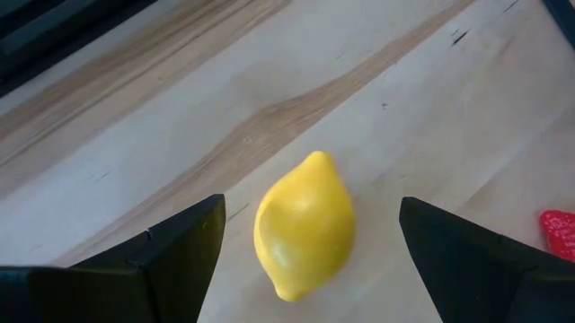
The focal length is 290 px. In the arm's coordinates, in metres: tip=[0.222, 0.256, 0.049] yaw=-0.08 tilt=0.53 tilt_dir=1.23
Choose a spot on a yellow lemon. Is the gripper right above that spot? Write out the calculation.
Yellow lemon: at (304, 223)
Going straight down, the gripper lands at: (312, 214)
Gap right in the picture ≈ -0.004 m
Gap up in the picture ≈ -0.004 m
Picture right, in the arm's axes = (cos(yaw), sin(yaw)) = (cos(-0.08), sin(-0.08)) = (0.997, -0.080)
Picture up, in the arm's axes = (-sin(yaw), cos(yaw)) = (0.080, 0.997)
Move = gap right * picture right + gap up * picture up = -0.004 * (0.997, -0.080) + (-0.004) * (0.080, 0.997) = (-0.004, -0.004) m
New position = tip + move = (0.222, 0.256) + (-0.004, -0.004) = (0.218, 0.252) m
Length of the move = sqrt((-0.004)^2 + (-0.004)^2) = 0.006 m
Lined up (within 0.02 m)? 0.006 < 0.02, so yes
